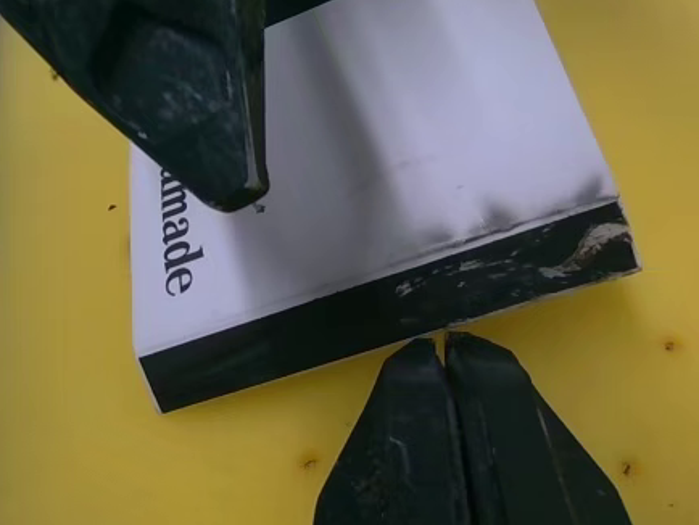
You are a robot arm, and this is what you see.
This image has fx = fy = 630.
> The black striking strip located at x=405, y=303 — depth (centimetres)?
10 centimetres
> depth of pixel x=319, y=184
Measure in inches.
4 inches
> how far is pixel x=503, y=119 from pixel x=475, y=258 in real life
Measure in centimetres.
3 centimetres
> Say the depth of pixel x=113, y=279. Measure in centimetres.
13 centimetres
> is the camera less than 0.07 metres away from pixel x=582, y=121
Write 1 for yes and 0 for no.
0
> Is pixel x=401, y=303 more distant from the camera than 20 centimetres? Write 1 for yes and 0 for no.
0
